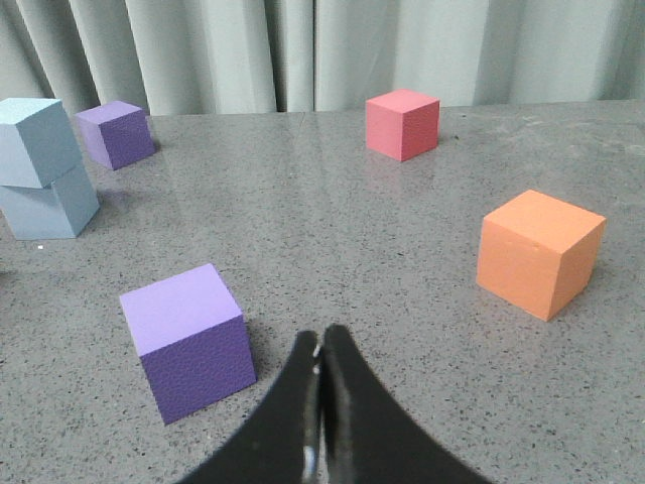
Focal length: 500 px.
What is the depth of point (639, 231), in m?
0.439
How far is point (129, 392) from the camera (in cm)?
32.6
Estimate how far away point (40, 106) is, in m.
0.441
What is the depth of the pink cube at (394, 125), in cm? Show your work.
Real size ≈ 8.3 cm
Opposite edges: (367, 125), (437, 125)
Apparent size = 437 - 367 = 70 px
Depth = focal length * real size / apparent size = 500 * 8.3 / 70 = 59.3 cm
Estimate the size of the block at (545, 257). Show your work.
Real size ≈ 8.6 cm
Opposite edges: (481, 233), (590, 274)
Apparent size = sqrt((590 - 481)^2 + (274 - 233)^2) = 116 px
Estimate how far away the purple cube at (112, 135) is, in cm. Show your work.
Real size ≈ 7.7 cm
Opposite edges: (86, 144), (146, 124)
Apparent size = sqrt((146 - 86)^2 + (144 - 124)^2) = 63 px
Depth = focal length * real size / apparent size = 500 * 7.7 / 63 = 61.1 cm
